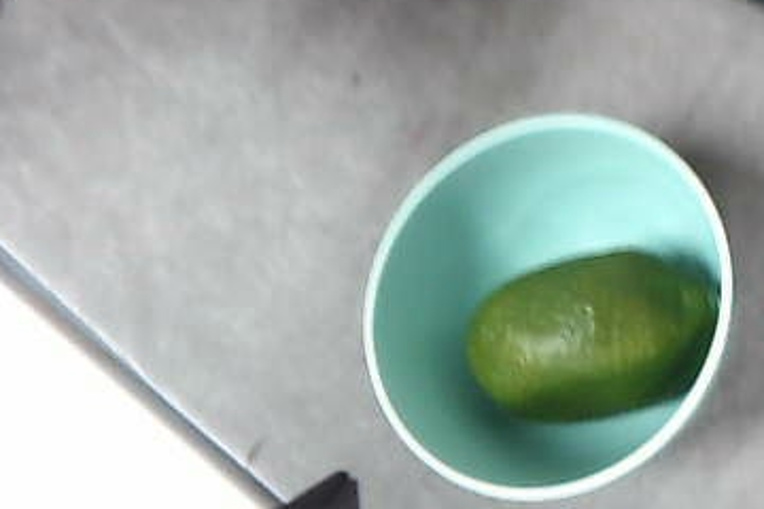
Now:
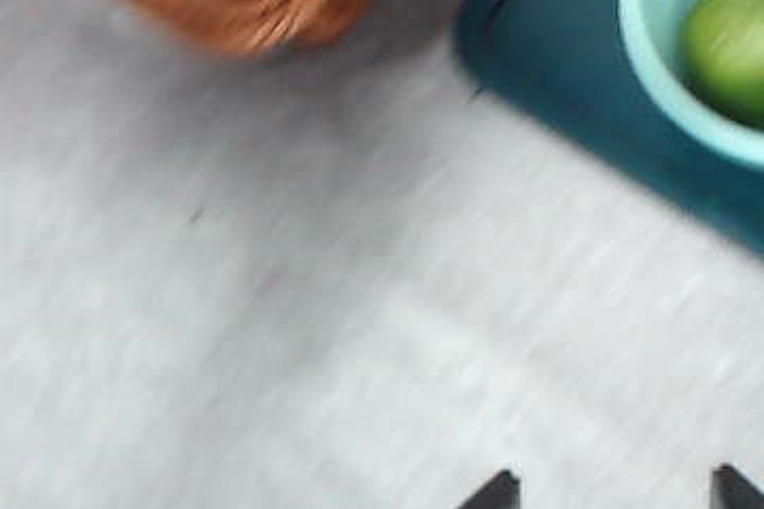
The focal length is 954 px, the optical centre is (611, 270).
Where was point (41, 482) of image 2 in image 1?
[224, 326]
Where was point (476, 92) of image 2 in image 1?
out of view
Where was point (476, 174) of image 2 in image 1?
[610, 15]
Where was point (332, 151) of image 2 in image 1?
[474, 11]
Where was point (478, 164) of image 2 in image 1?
[611, 5]
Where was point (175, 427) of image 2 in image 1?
[340, 269]
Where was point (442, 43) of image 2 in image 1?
out of view
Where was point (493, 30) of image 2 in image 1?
out of view
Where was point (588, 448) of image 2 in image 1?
hidden
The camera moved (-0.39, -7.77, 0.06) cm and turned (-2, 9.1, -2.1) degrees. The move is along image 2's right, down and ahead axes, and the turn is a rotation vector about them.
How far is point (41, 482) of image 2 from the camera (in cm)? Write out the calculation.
Match in image 1: (224, 326)
Lens distortion: small
With the camera's turn undone = (224, 326) rotated by (2, -9.1, 2.1) degrees = (33, 278)
Shift in y = 278 - 482 = -204 px
Pixels from centre = 278 - 270 = 8 px
Depth = (focal length · move down - pixels from centre · move ahead) / shift = (954 · (-7.77) - 8 · 0.06) / (-204) = (-7412.58 - 0.48) / (-204) = -7413.06 / (-204) = 36.3 cm
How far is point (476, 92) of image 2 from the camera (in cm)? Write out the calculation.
Match in image 1: out of view, so can't triangulate
Depth by eye ≈ 37.6 cm
